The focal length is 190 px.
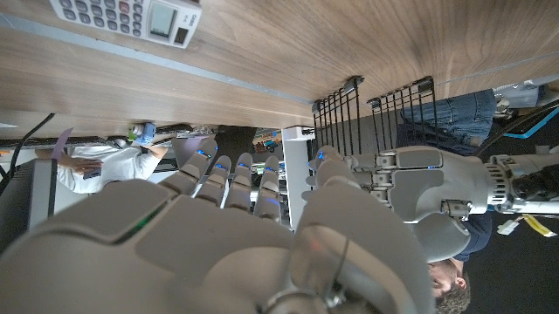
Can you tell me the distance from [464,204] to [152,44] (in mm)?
359

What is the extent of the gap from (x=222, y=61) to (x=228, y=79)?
0.049 m

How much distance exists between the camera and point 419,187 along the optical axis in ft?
0.762

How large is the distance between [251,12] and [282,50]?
0.219ft

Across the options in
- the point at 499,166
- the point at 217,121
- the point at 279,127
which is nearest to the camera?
the point at 499,166

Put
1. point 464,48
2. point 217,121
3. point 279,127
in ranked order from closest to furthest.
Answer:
point 464,48 < point 217,121 < point 279,127

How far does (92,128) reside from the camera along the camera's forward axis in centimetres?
55.8

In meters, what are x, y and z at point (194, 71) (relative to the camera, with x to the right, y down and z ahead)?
(-0.104, -0.107, 0.247)

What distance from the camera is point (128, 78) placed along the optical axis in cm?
24.5

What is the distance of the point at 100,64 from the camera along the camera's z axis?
0.690ft

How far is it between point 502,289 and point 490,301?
9.8cm

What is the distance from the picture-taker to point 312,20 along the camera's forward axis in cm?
18.0

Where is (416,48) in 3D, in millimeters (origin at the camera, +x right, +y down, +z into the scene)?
(184, -138, 254)

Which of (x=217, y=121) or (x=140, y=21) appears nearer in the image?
(x=140, y=21)

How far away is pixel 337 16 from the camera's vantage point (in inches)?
7.02

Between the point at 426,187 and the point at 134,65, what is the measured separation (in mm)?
363

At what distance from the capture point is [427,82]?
37.1 cm

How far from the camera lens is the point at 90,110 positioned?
341 millimetres

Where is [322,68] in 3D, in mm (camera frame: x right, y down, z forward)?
(69, -126, 282)

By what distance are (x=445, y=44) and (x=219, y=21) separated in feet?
0.926

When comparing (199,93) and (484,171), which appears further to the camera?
(199,93)

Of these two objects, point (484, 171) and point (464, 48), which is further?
point (464, 48)

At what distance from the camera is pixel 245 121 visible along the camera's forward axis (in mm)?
570
